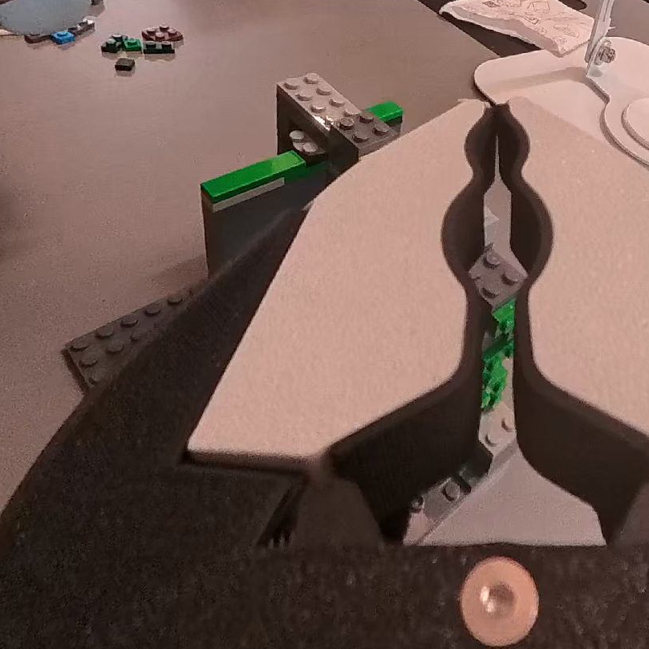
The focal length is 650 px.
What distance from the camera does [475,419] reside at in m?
0.081

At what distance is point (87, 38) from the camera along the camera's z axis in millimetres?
389

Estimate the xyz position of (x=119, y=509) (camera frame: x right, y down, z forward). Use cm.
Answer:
(-1.7, 1.5, 7.3)

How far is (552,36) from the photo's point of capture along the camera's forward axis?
40.6 centimetres

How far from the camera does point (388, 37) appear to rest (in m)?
0.409

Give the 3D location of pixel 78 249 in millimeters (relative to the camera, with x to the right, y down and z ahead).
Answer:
(-93, -35, 294)

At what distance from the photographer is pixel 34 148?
32.9 cm

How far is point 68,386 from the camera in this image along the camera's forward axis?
257 millimetres

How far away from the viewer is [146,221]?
303 millimetres

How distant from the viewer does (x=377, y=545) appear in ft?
0.210

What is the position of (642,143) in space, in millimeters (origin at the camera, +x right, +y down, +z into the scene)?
(181, -100, 329)

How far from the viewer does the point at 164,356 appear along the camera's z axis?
0.084 meters
